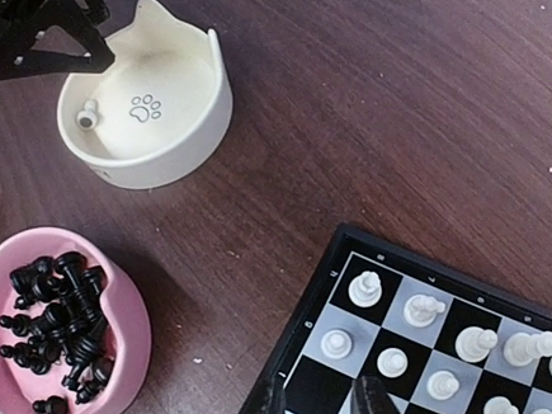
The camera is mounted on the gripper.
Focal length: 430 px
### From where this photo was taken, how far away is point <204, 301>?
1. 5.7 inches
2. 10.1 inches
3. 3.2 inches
2

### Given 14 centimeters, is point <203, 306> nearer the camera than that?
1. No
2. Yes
1

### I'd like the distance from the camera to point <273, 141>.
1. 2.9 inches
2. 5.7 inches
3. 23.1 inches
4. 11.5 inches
4

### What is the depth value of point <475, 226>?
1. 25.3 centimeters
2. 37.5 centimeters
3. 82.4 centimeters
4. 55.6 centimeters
1

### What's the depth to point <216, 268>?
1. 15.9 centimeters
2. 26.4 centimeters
2

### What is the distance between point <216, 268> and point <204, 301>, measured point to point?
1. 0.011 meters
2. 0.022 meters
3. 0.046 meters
2

